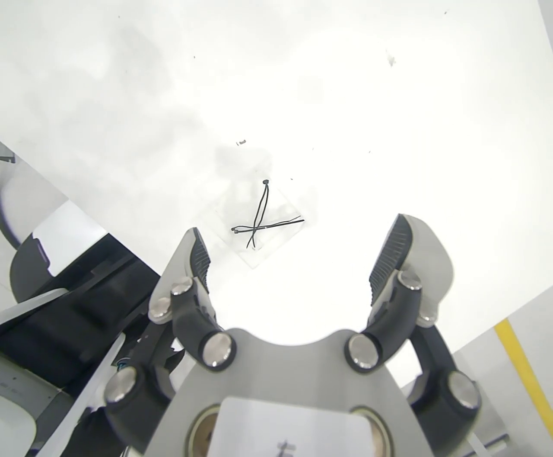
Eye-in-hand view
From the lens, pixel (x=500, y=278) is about 0.321 meters away.
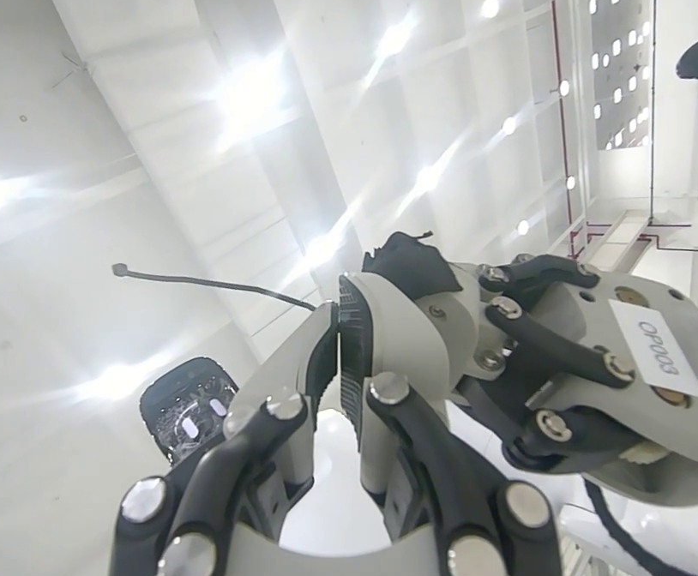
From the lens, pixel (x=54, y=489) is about 2.440 meters away.
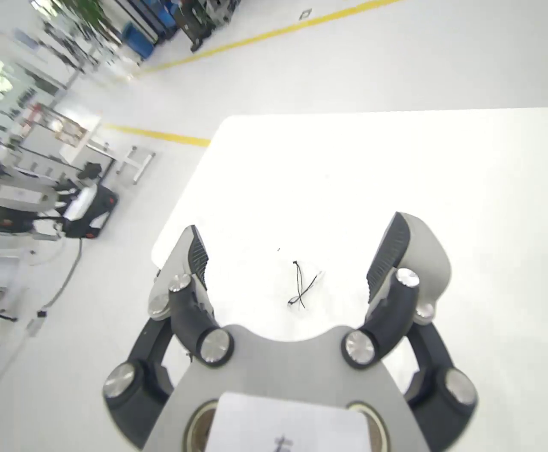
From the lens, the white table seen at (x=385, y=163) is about 0.393 meters away.
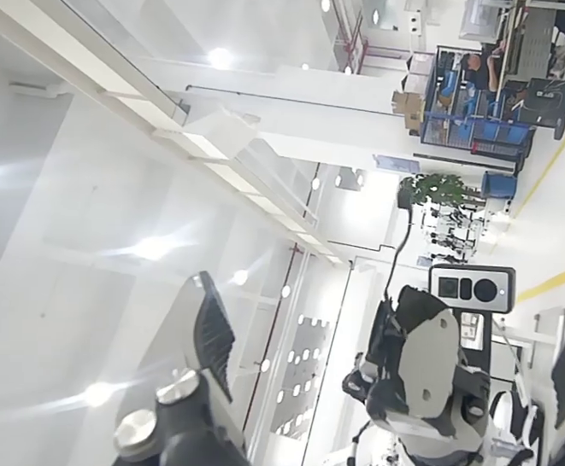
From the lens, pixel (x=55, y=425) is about 4.882 meters away.
